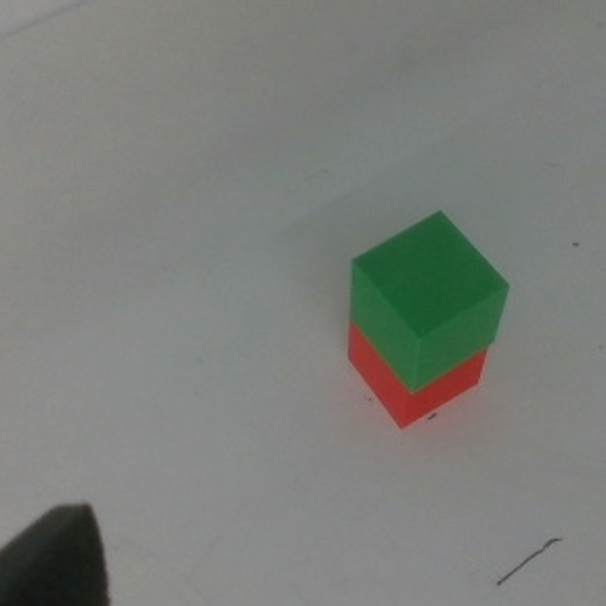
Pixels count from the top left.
What's the green cube's width?
Options: 25 cm | 7 cm | 13 cm
7 cm

